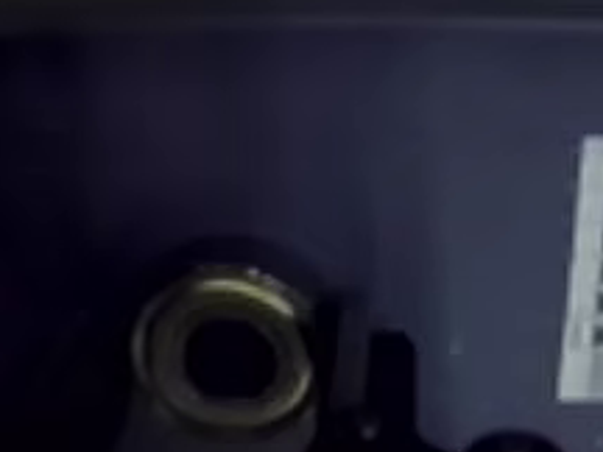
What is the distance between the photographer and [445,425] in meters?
0.19

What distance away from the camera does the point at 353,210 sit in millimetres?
173

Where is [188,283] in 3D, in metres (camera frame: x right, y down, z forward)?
(-0.018, 0.009, 0.174)

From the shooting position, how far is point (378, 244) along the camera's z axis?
0.575 feet

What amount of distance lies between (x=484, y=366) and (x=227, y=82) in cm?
6.6

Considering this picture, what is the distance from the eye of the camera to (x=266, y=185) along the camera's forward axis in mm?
173

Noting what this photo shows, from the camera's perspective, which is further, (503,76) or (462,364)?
(462,364)

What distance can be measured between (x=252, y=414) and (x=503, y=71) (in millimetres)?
70

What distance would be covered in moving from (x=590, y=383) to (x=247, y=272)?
0.06 m

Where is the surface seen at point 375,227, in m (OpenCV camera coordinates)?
(0.012, 0.000, 0.174)

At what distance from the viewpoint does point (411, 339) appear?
6.60 inches

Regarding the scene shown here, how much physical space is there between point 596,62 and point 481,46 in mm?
18

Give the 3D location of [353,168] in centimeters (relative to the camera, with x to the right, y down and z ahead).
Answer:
(0.8, -0.9, 17.0)

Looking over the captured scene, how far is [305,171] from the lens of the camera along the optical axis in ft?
0.56

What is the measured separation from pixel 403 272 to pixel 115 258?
4.9 centimetres

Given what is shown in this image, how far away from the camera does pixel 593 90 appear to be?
161mm

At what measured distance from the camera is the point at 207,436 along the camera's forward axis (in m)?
0.18

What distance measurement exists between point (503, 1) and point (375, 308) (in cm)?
5.9

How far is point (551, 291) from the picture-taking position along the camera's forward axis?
0.18 metres
